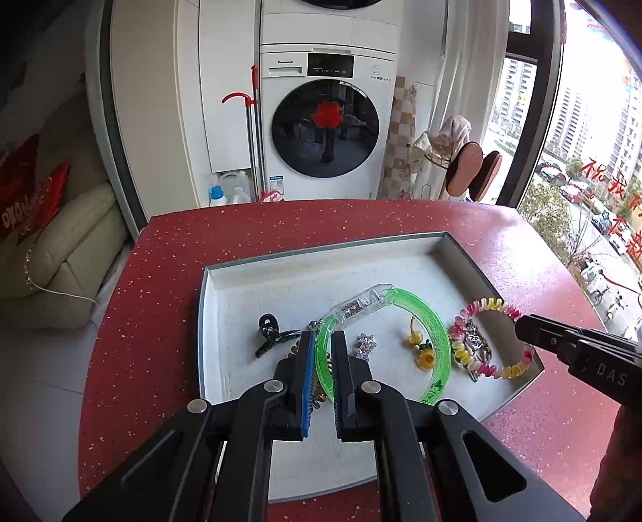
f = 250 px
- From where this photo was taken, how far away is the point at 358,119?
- I'd estimate 959 mm.
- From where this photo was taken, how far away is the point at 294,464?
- I'd estimate 141 mm.
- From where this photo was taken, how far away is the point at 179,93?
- I'd estimate 536 mm.
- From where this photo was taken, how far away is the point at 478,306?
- I'd estimate 158 mm.
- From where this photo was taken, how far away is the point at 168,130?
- I'd estimate 610 mm.
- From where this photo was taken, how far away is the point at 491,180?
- I'd estimate 782 mm.
